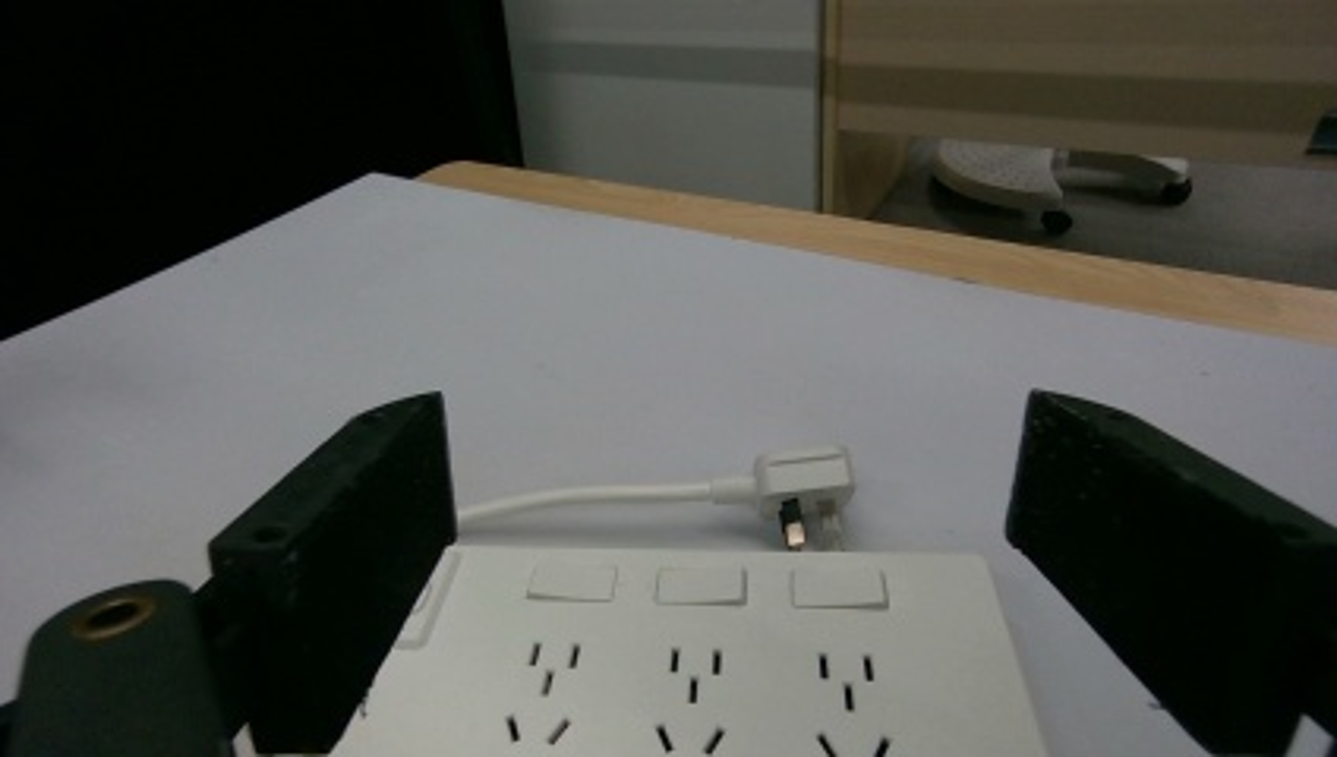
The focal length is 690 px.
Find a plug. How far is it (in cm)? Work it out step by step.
Location: (805, 481)
Opposite edges: (757, 506), (848, 495)
Span in the image = √((848 − 757)² + (506 − 495)²) = 92 px
Actual span ≈ 3.4 cm
Distance from the camera = focal length × actual span ÷ span in the image = 690 × 3.4 ÷ 92 = 25.5 cm
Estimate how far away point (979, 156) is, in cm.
176.5
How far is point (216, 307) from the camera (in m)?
0.479
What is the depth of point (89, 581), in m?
0.288
